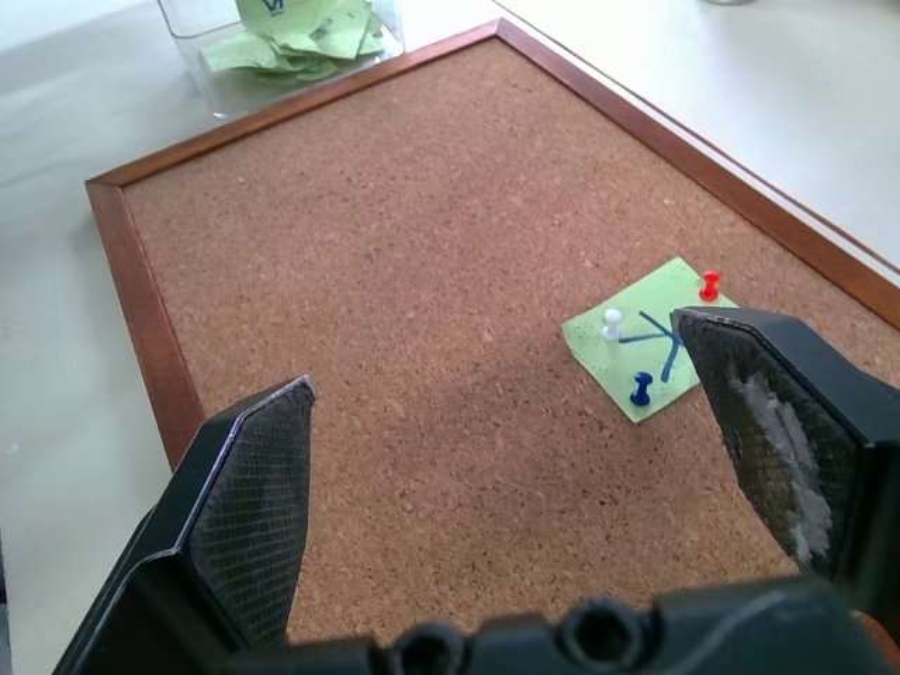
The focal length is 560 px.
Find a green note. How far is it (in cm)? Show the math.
Location: (644, 348)
Edges: (623, 292), (682, 393)
Span in the image = √((682 − 623)² + (393 − 292)²) = 117 px
Real span ≈ 5.5 cm
Distance = focal length × real span / span in the image = 560 × 5.5 / 117 = 26.3 cm
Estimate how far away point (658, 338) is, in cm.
24.7
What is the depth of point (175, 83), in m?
0.391
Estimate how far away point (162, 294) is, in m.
0.268
